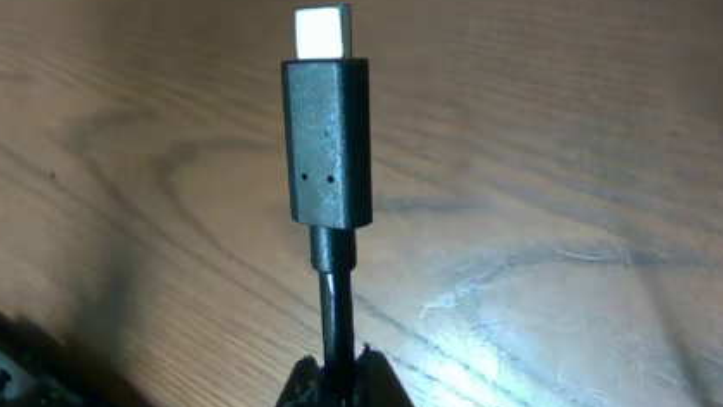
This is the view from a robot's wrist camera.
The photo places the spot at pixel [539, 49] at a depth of 24.8 cm.
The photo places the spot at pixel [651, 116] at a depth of 22.9 cm.
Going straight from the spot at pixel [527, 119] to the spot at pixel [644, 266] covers 7.7 cm.
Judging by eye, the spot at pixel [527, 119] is 25.0 cm from the camera.
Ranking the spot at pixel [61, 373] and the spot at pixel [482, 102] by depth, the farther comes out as the spot at pixel [61, 373].
